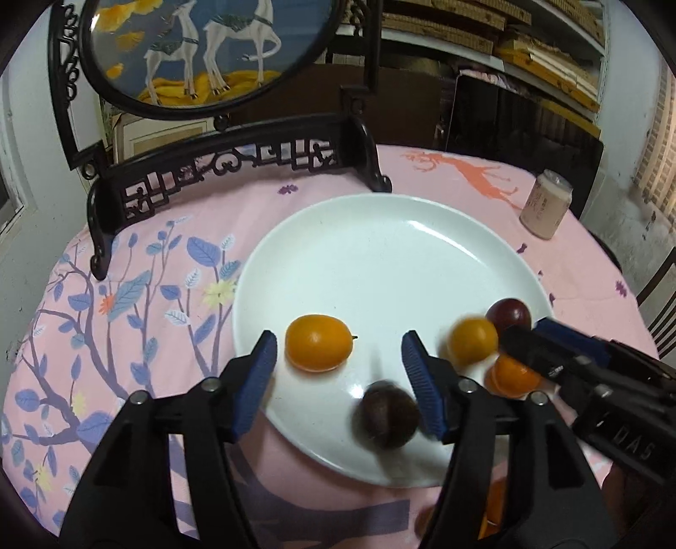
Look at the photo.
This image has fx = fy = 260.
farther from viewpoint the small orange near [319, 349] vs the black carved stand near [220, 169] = black carved stand
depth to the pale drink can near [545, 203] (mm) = 268
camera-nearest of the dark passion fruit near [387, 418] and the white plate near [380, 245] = dark passion fruit
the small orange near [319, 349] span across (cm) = 4
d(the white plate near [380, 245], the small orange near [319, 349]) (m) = 0.14
